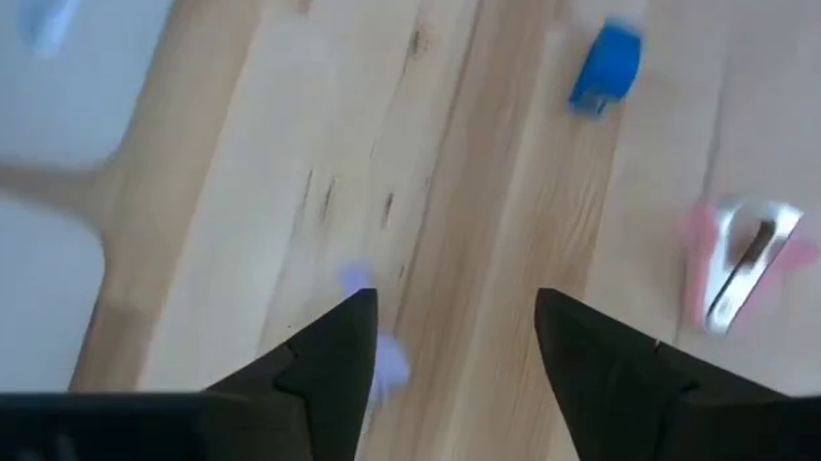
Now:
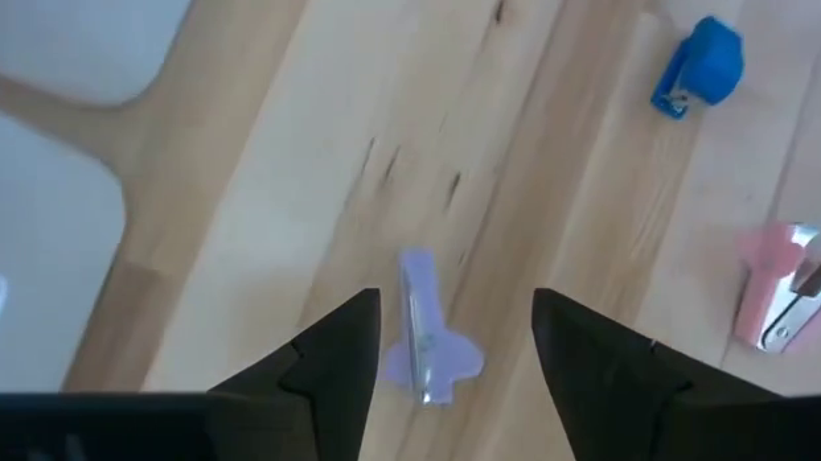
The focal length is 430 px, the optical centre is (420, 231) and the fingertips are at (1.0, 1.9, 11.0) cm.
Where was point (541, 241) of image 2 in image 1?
[477, 245]
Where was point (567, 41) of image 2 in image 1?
[482, 58]
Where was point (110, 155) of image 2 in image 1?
[89, 214]
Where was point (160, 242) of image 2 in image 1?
[135, 286]
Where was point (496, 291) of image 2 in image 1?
[438, 297]
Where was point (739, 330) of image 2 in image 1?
[686, 311]
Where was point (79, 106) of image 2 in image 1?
[62, 175]
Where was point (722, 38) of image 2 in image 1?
[619, 37]
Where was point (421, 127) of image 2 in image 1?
[353, 156]
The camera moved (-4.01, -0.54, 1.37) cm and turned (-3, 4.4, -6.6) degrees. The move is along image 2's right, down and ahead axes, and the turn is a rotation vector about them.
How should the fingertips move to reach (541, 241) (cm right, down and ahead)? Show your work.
Same point in image 1: (477, 245)
Lens distortion: small
With the camera's turn undone = (477, 245) rotated by (3, -4.4, 6.6) degrees = (443, 227)
Shift in x = 443 − 541 = -98 px
Pixels from centre = 443 − 420 = 23 px
Depth = (focal length × move right − pixels from centre × move ahead) / shift = (430 × (-4.01) − 23 × 1.37) / (-98) = (-1724.3 − 31.51) / (-98) = -1755.81 / (-98) = 17.9 cm
Right of the camera = (x − centre x) × depth / focal length = (541 − 420) × 17.9 / 430 = 5.0 cm
Down from the camera = (y − centre y) × depth / focal length = (241 − 231) × 17.9 / 430 = 0.4 cm
Offset = (right, down, depth) − fingertips = (5.0, 0.4, 17.9) − (1.0, 1.9, 11.0) = (4.0, -1.5, 6.9) cm
If I closed now, would that point be between the fingertips? no
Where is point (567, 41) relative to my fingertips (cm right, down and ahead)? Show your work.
Same point in image 1: (482, 58)
Lens distortion: small
With the camera's turn undone = (482, 58) rotated by (3, -4.4, 6.6) degrees = (471, 40)
Shift in x = 471 − 567 = -96 px
Pixels from centre = 471 − 420 = 51 px
Depth = (focal length × move right − pixels from centre × move ahead) / shift = (430 × (-4.01) − 51 × 1.37) / (-96) = (-1724.3 − 69.87) / (-96) = -1794.17 / (-96) = 18.7 cm
Right of the camera = (x − centre x) × depth / focal length = (567 − 420) × 18.7 / 430 = 6.4 cm
Down from the camera = (y − centre y) × depth / focal length = (41 − 231) × 18.7 / 430 = -8.3 cm
Offset = (right, down, depth) − fingertips = (6.4, -8.3, 18.7) − (1.0, 1.9, 11.0) = (5.4, -10.2, 7.7) cm
If I closed now, would that point be between the fingertips? no
